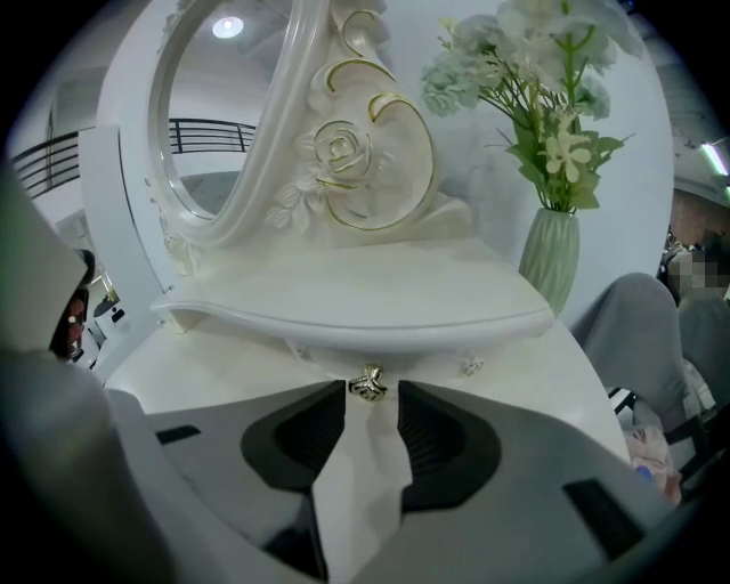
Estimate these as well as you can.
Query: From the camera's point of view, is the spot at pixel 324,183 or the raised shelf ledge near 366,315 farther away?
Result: The spot at pixel 324,183.
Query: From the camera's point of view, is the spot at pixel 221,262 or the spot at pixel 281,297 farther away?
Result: The spot at pixel 221,262.
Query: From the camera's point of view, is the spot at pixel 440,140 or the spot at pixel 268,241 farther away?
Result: The spot at pixel 268,241.
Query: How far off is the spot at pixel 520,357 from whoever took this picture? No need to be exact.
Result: 132 mm.
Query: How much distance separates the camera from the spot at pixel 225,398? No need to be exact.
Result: 139 mm.
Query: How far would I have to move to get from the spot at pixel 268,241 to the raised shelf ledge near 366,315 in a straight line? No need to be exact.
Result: 217 mm.
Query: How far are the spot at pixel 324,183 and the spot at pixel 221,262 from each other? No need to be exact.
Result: 263 mm.
